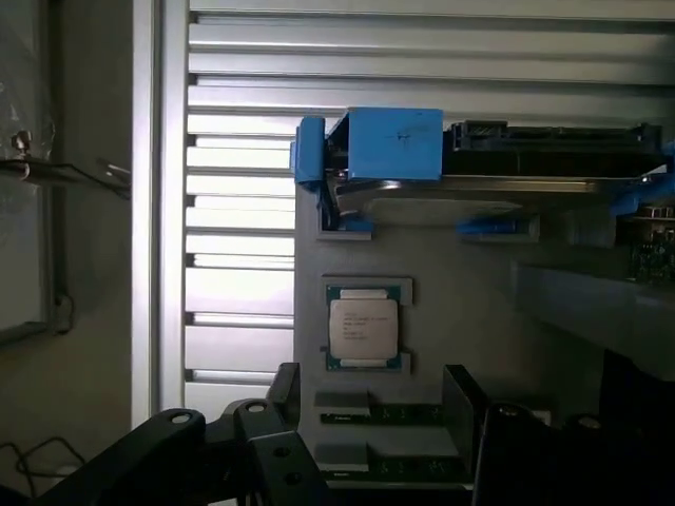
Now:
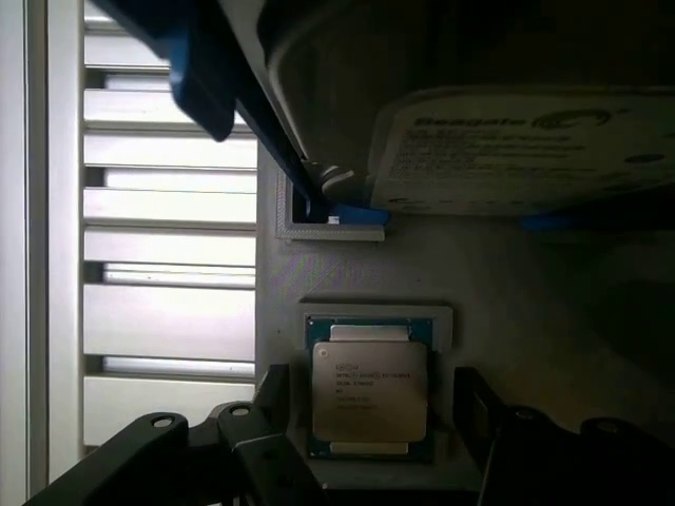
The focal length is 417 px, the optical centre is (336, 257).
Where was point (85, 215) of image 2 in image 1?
[187, 224]
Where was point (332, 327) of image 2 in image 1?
[341, 291]
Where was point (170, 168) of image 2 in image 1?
[240, 195]
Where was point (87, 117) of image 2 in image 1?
[188, 164]
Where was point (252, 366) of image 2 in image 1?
[292, 317]
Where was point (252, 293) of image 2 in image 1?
[292, 272]
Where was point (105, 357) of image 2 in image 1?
[197, 313]
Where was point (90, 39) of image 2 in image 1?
[191, 116]
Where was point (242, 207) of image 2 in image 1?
[285, 219]
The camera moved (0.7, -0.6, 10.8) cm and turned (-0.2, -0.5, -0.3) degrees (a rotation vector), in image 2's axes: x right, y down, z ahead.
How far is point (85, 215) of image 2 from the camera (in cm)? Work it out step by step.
In image 1: (187, 224)
Lens distortion: small
With the camera's turn undone = (187, 224) rotated by (0.2, 0.5, 0.3) degrees = (191, 222)
Parallax in x = 191 - 85 = 106 px
Pixels from centre = 191 - 336 = -145 px
Depth = (focal length · move right - pixels from centre · move ahead) / parallax = (417 · 0.7 - (-145) · 10.8) / 106 = (291.9 - (-1566)) / 106 = 1857.9 / 106 = 17.5 cm
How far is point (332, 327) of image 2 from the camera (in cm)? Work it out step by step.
In image 1: (341, 291)
Lens distortion: small
With the camera's turn undone = (341, 291) rotated by (0.2, 0.5, 0.3) degrees = (344, 290)
Parallax in y = 290 - 327 = -37 px
Pixels from centre = 290 - 257 = 33 px
Depth = (focal length · move down - pixels from centre · move ahead) / parallax = (417 · (-0.6) - 33 · 10.8) / (-37) = (-250.2 - 356.4) / (-37) = -606.6 / (-37) = 16.4 cm
